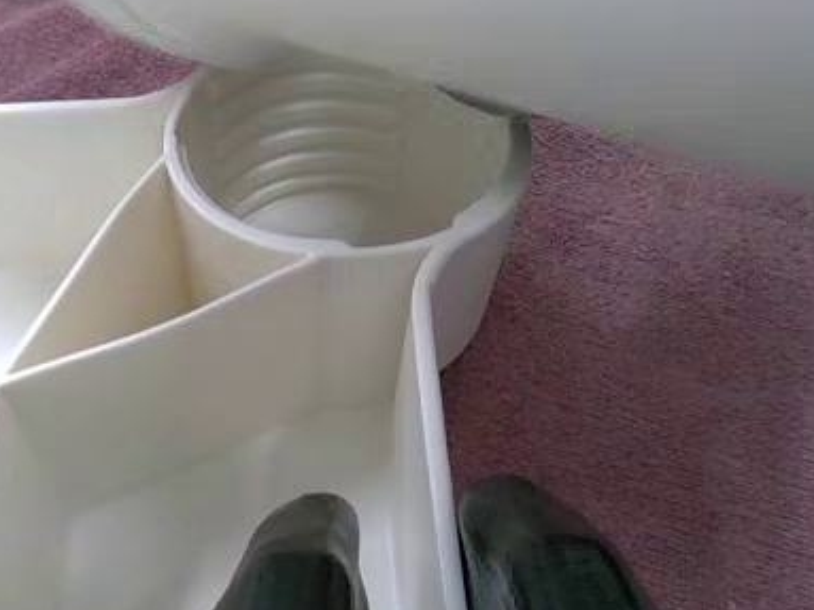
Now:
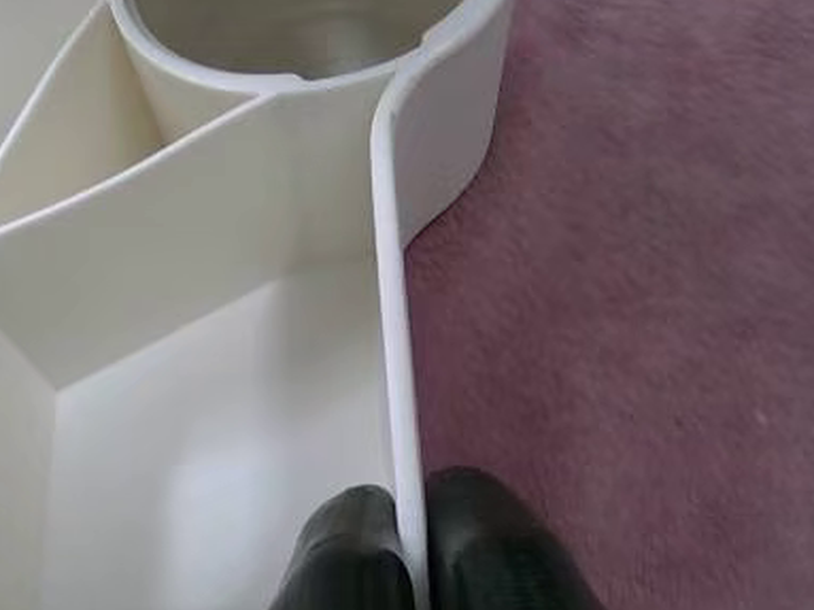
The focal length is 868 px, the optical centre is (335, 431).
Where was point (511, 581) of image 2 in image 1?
on the gripper
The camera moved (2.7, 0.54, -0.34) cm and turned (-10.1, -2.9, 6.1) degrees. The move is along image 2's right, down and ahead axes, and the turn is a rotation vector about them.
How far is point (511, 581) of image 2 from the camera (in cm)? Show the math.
In image 1: it moves with the camera, so can't triangulate
Estimated depth ~ 6.7 cm
